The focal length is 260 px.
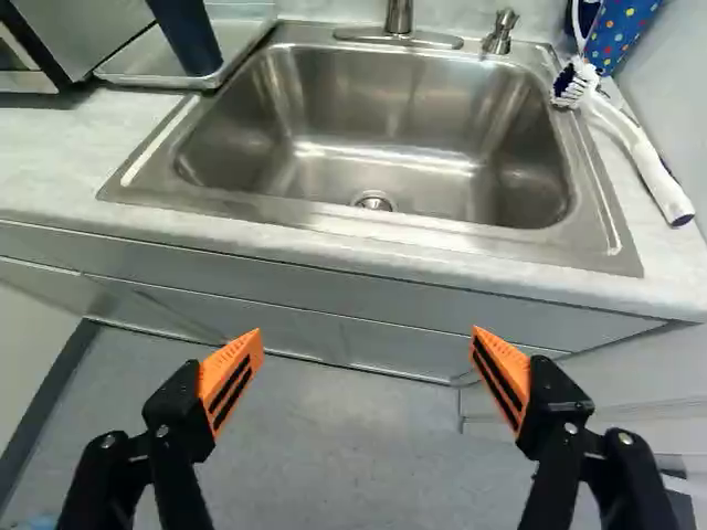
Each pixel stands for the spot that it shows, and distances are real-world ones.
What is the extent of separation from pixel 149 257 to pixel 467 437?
102.7cm

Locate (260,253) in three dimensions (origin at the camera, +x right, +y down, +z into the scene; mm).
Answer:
(-118, -25, 303)

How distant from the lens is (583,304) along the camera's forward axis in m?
0.282

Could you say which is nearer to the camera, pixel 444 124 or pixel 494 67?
pixel 494 67

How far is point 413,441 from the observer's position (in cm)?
89.2

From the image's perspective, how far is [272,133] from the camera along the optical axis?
0.582 meters

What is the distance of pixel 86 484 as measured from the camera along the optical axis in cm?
8.4

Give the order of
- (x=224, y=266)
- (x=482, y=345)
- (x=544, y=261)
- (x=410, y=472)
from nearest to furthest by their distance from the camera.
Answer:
(x=482, y=345), (x=544, y=261), (x=224, y=266), (x=410, y=472)

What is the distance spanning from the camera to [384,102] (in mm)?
557

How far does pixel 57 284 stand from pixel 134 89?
0.452 meters

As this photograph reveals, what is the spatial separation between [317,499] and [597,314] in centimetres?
93.1

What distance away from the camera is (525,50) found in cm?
49.2

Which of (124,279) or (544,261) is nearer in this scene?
(544,261)

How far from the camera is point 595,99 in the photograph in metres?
0.366

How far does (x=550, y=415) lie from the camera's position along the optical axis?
0.108 meters

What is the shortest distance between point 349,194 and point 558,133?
0.375 meters

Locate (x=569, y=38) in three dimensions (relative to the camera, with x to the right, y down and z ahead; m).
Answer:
(0.400, -0.459, 0.490)

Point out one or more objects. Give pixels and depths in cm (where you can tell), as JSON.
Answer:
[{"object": "small soap pump", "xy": [500, 36], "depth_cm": 46.8}, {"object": "blue dotted container", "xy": [625, 36], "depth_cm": 38.8}, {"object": "sink", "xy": [376, 98], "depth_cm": 55.5}, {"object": "drain", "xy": [373, 203]}, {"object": "floor", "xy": [354, 448], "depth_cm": 87.7}, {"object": "worktop", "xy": [65, 161], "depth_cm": 35.3}]
